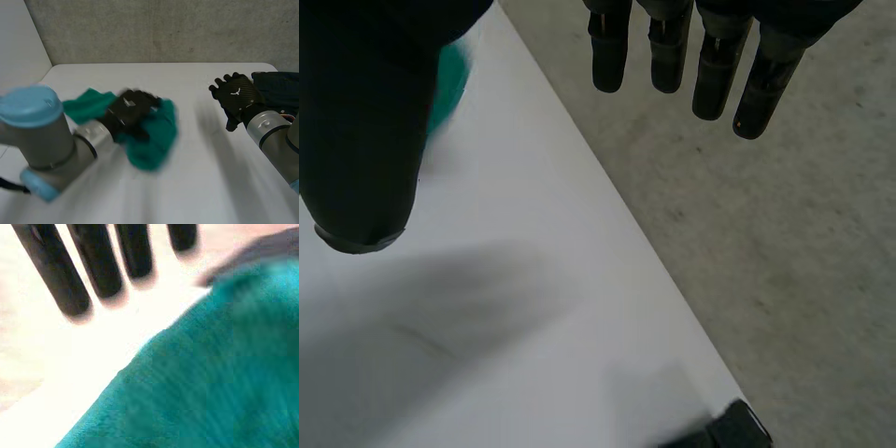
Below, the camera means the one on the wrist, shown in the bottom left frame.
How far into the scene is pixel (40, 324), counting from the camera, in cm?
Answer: 70.6 centimetres.
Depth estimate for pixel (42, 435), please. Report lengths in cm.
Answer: About 46.2 centimetres.
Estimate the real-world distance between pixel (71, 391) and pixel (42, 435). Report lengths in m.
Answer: Close to 0.129 metres.
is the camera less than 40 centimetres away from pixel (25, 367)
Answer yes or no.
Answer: no
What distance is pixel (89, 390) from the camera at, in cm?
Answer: 54.2 centimetres or so.
